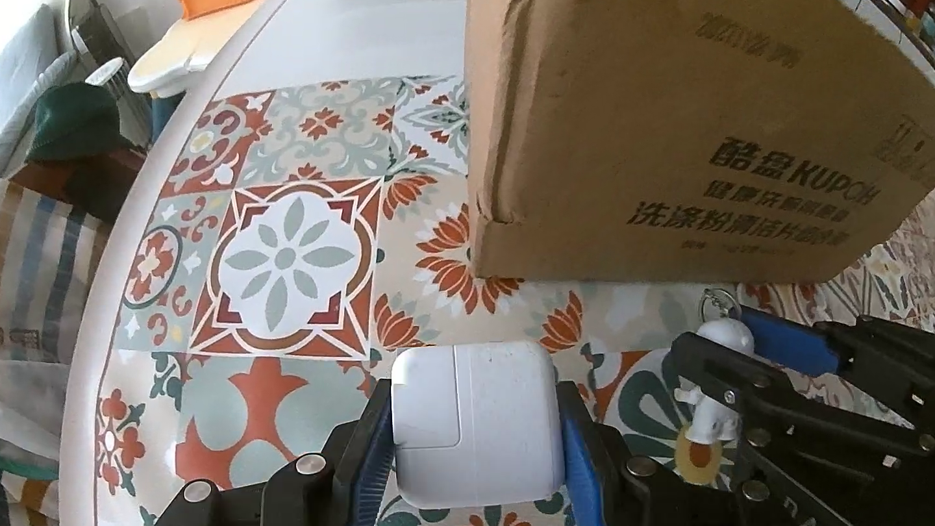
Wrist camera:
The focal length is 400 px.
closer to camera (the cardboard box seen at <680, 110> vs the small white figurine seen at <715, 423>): cardboard box
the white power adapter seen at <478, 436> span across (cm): 4
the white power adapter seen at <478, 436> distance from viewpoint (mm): 93
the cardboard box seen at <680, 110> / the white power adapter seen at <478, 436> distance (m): 0.10
